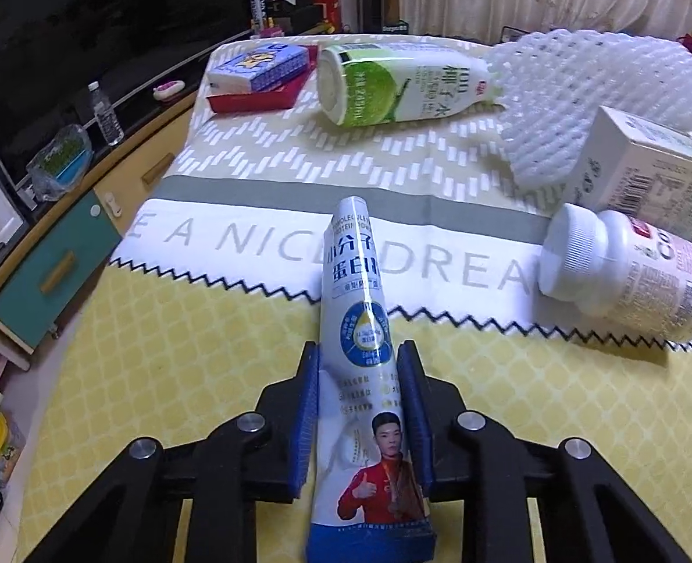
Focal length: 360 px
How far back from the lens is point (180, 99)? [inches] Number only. 42.1
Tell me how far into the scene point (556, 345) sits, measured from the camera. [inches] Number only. 5.1
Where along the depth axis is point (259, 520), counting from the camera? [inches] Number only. 3.8
